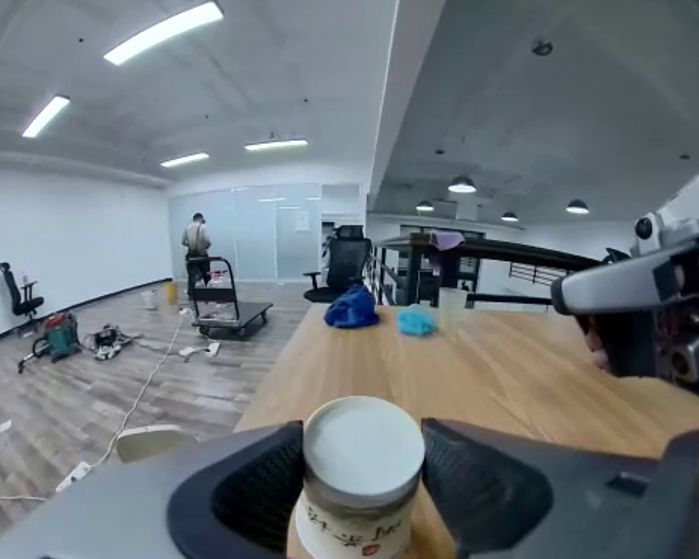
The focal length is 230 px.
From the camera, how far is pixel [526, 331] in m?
0.56
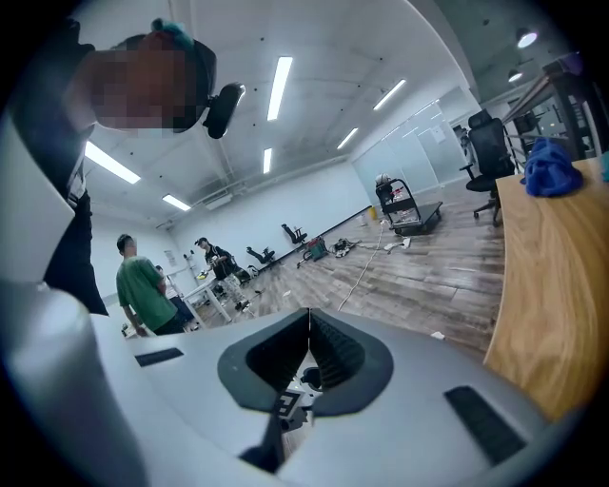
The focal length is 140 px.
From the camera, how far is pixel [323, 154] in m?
5.46
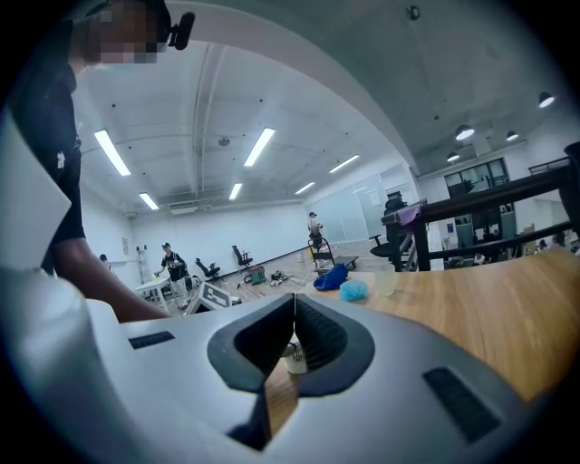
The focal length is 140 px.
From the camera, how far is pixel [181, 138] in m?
2.09
